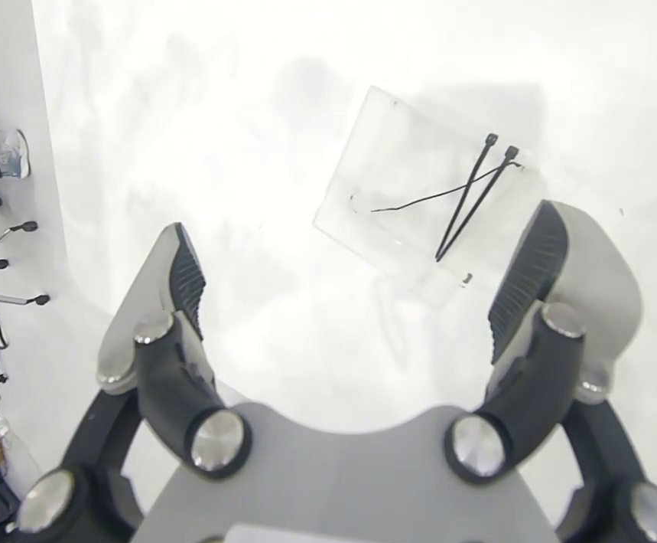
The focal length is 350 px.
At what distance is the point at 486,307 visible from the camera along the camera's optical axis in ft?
0.731

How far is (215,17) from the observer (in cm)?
23.3

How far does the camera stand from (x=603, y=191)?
6.45 inches

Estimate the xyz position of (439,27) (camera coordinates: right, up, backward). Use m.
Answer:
(0.063, 0.139, -0.166)

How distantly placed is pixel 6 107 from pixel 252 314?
2183mm

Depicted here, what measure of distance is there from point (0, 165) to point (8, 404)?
1.772 m

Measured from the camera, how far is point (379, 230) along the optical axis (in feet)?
0.778

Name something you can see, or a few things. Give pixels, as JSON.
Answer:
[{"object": "black zip ties", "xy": [488, 189]}, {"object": "clear sheet", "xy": [383, 160]}]

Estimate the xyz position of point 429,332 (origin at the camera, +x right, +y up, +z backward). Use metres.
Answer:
(0.072, -0.040, -0.251)

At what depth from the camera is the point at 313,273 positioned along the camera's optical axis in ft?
0.922

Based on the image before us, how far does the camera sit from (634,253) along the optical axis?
170 mm

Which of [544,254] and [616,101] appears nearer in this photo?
[544,254]

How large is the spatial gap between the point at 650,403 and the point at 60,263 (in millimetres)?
2296

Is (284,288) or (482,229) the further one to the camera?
(284,288)

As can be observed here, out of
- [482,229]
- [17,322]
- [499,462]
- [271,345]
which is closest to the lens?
[499,462]

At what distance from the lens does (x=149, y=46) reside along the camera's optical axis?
27.4 centimetres

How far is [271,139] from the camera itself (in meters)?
0.252

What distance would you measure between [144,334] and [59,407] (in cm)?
294.2
